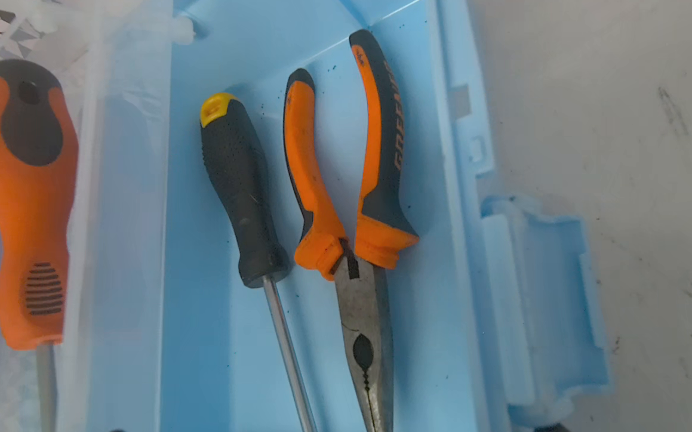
**Question:** From the camera's point of view, is the spot at pixel (89, 93) or the spot at pixel (321, 250) farther away?
A. the spot at pixel (321, 250) B. the spot at pixel (89, 93)
**Answer:** A

**Question:** How do the spot at pixel (413, 15) and the spot at pixel (463, 255) compare, which is closer to the camera?
A. the spot at pixel (413, 15) B. the spot at pixel (463, 255)
**Answer:** B

**Question:** Can you tell how far the spot at pixel (593, 92) is from the camera?
A. 5.8 inches B. 12.0 inches C. 25.0 inches
**Answer:** A

**Question:** Please report the distance between the lens and the spot at pixel (359, 16).
A. 7.1 inches B. 4.7 inches
**Answer:** A

**Question:** Work out how far the spot at pixel (89, 93) is from the spot at pixel (463, 255).
A. 4.3 inches B. 3.0 inches
**Answer:** A

**Question:** Depth to the spot at pixel (304, 169), please.
A. 13.8 inches B. 7.0 inches
**Answer:** B

